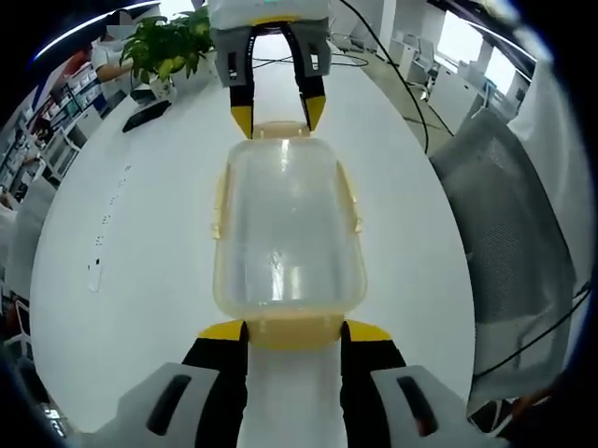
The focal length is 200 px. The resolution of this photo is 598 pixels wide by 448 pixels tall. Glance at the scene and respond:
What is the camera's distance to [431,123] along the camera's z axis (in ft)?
5.762

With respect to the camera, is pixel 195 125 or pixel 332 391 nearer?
pixel 332 391

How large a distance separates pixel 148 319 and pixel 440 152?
52.6 cm

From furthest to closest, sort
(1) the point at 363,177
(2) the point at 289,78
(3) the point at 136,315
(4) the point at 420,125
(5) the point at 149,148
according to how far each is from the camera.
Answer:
(4) the point at 420,125, (2) the point at 289,78, (5) the point at 149,148, (1) the point at 363,177, (3) the point at 136,315

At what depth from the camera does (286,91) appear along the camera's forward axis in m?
0.384

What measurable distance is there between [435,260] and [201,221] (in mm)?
310

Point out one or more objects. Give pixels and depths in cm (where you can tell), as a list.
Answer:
- plant [167, 42]
- bench [139, 280]: 19.7 cm
- lidded container [289, 238]

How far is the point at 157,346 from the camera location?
16.3 centimetres

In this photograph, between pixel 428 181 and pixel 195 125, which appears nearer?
pixel 428 181

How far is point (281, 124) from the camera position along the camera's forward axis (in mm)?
185

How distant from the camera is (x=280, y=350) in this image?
0.171m

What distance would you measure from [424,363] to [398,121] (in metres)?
0.447

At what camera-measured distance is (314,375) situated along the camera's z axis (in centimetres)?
15.9

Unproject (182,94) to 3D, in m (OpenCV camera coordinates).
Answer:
(-0.351, -0.426, 0.429)

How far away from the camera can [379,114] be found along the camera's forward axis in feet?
1.150

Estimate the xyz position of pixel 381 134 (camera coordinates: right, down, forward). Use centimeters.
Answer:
(16.2, -18.2, 31.4)

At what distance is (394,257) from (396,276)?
0.024 meters

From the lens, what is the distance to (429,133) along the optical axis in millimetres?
1670
